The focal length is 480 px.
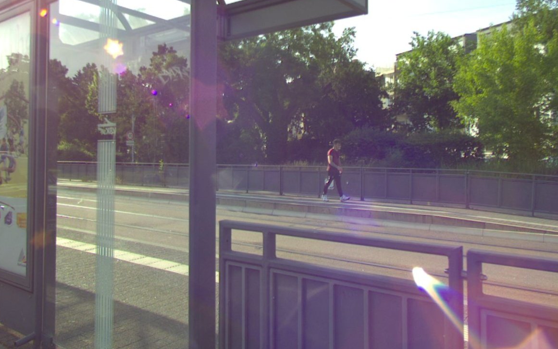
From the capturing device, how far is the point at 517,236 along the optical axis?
31.7 ft

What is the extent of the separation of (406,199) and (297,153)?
732 inches

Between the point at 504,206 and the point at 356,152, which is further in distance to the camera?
the point at 356,152

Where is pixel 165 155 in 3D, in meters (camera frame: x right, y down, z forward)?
(-7.28, -1.12, 29.92)

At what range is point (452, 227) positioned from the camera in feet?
34.1

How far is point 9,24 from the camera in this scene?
306 cm

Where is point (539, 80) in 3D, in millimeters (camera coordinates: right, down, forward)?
(11164, -4032, 22073)

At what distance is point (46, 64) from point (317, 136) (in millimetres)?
27464

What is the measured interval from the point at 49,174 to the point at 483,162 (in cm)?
2426

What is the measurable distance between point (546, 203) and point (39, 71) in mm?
11997

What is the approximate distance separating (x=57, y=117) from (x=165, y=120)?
28482 mm

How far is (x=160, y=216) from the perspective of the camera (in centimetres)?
1257

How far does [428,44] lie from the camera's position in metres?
32.7

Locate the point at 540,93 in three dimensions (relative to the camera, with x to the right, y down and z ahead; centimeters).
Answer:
(1209, -376, 2382)

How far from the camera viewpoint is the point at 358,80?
32.7 metres

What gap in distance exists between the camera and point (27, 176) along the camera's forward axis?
112 inches

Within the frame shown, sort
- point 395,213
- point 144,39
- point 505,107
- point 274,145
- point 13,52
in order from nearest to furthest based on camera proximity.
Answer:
1. point 13,52
2. point 144,39
3. point 395,213
4. point 505,107
5. point 274,145

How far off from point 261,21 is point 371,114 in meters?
28.3

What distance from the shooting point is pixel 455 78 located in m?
27.1

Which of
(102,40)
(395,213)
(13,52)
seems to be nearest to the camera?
(102,40)

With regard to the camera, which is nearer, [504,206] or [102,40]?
[102,40]

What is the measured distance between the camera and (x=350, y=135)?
2807 centimetres

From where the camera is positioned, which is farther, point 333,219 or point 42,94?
point 333,219
